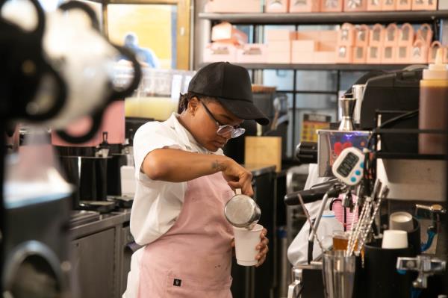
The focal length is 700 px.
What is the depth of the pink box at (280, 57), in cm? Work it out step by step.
Endpoints: (267, 57), (291, 57)
Physical span ≈ 19.6 cm
Span in pixels = 291 − 267 = 24 px
Distance from the camera = focal length × physical span ÷ span in pixels = 700 × 19.6 ÷ 24 = 571.7 cm
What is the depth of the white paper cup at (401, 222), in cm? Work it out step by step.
Endpoints: (389, 221), (413, 221)
Physical span ≈ 6.5 cm
Span in pixels = 413 − 389 = 24 px
Distance from the camera = focal length × physical span ÷ span in pixels = 700 × 6.5 ÷ 24 = 189.6 cm
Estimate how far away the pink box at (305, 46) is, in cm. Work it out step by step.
Endpoints: (291, 45), (316, 45)
Physical span ≈ 19.6 cm
Span in pixels = 316 − 291 = 25 px
Distance from the camera = focal length × physical span ÷ span in pixels = 700 × 19.6 ÷ 25 = 548.8 cm
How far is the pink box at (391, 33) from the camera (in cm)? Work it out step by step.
Endpoints: (392, 23), (390, 46)
Physical span ≈ 17.4 cm
Span in pixels = √((392 − 390)² + (46 − 23)²) = 23 px
Distance from the camera = focal length × physical span ÷ span in pixels = 700 × 17.4 ÷ 23 = 529.6 cm
